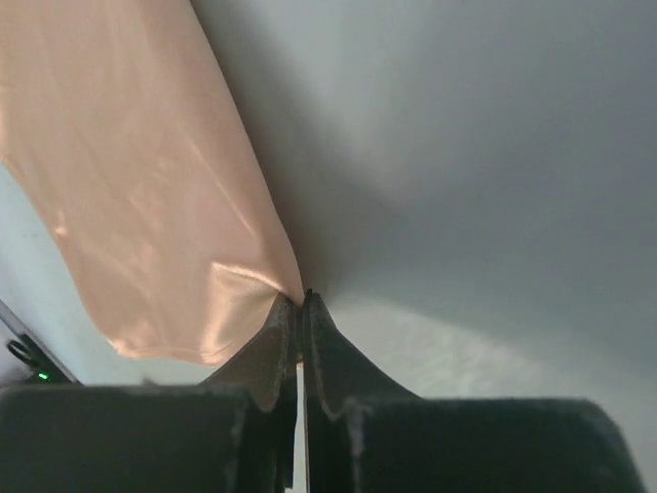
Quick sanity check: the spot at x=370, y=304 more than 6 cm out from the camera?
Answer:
yes
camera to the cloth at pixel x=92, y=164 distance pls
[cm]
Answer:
The cloth at pixel x=92, y=164 sits about 20.3 cm away.
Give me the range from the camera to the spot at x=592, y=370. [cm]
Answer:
Around 10.8 cm.
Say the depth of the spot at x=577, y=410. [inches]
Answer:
Depth: 1.3 in.
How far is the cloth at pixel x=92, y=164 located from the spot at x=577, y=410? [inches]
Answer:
About 8.7 in, straight-line.
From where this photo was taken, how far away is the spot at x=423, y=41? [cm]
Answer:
Maybe 9.5 cm.
